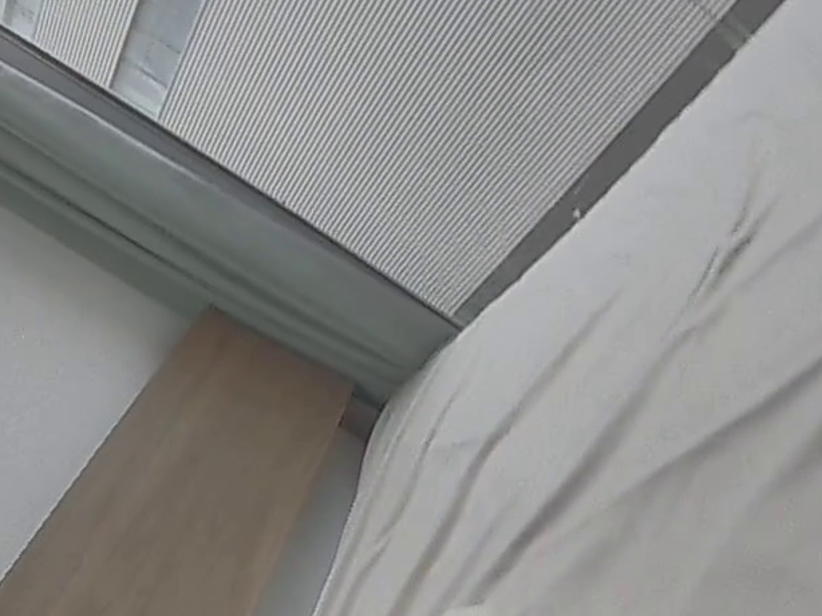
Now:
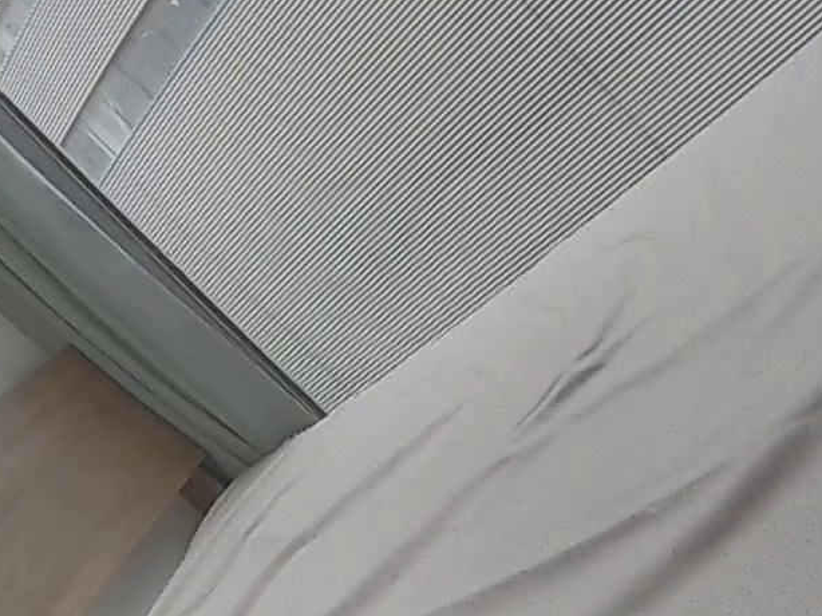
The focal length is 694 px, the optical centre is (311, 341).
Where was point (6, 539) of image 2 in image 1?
[197, 494]
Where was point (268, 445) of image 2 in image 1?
[413, 363]
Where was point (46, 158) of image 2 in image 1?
[150, 134]
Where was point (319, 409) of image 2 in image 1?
[452, 321]
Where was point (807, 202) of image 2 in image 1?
out of view
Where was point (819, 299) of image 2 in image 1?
out of view
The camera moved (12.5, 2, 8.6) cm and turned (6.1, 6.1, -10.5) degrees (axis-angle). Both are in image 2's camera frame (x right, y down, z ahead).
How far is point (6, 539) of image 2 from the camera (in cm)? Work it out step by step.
In image 1: (197, 494)
Lens distortion: too large to triangulate
Depth ≈ 113.2 cm
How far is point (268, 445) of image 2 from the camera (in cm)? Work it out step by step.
In image 1: (413, 363)
Lens distortion: small
Without the rotation = (413, 363) rotated by (-6.1, -6.1, 10.5) degrees = (327, 448)
Shift in x = 327 - 268 = 59 px
Pixels from centre = 327 - 311 = 16 px
Depth = (focal length × move right - pixels from centre × move ahead) / shift = (694 × 12.5 - 16 × 8.6) / 59 = (8675 - 137.6) / 59 = 8537.4 / 59 = 144.7 cm
